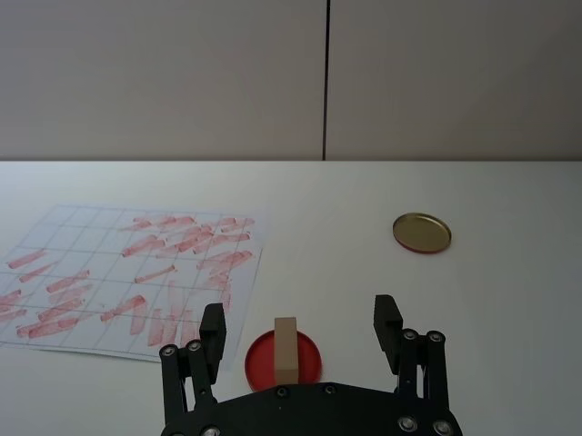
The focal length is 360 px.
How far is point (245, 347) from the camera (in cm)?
33.4
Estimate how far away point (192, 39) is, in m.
0.466
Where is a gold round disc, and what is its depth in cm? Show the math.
Pixel: (419, 232)
Opposite edges: (393, 232), (450, 232)
Span in pixels = 450 − 393 = 57 px
Physical span ≈ 7.1 cm
Distance from the camera = focal length × physical span ÷ span in pixels = 360 × 7.1 ÷ 57 = 44.8 cm
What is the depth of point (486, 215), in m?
0.470
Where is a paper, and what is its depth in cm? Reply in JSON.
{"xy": [102, 281], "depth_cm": 38.7}
